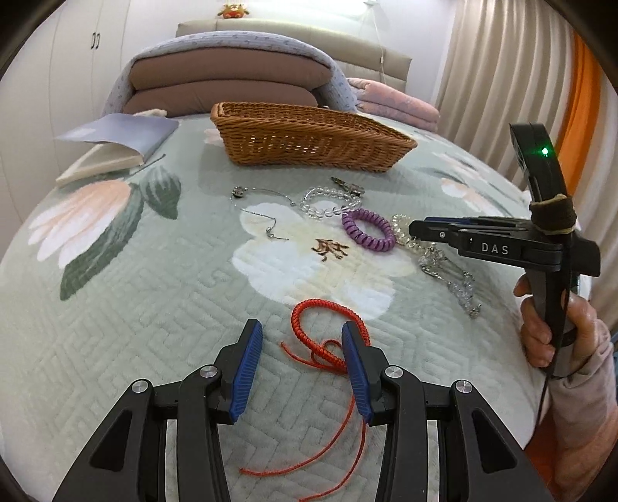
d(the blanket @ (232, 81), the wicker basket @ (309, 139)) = 52.0 cm
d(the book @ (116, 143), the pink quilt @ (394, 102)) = 146.8 cm
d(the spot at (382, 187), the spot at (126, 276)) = 29.4 cm
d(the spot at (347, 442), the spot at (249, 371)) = 5.8 cm
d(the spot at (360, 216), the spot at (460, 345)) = 14.6 cm
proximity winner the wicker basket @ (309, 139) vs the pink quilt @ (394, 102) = the wicker basket
